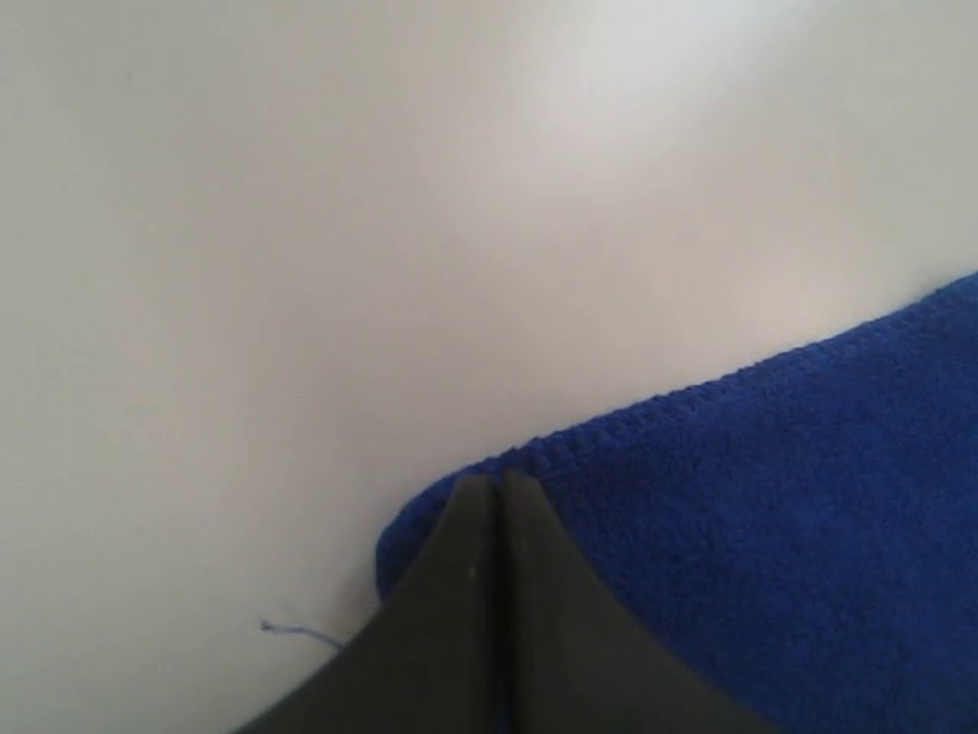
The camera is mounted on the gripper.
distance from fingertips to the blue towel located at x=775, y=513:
5 cm.
